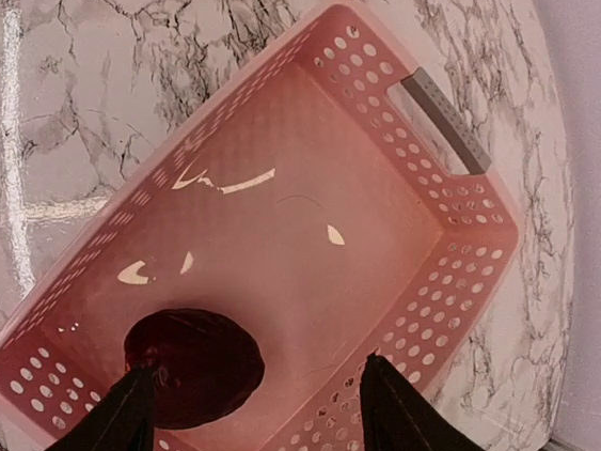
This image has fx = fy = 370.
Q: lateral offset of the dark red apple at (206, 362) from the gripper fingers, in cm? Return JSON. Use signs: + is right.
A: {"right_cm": -2.4}
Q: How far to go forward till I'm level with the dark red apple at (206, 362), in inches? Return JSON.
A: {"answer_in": 2.5}
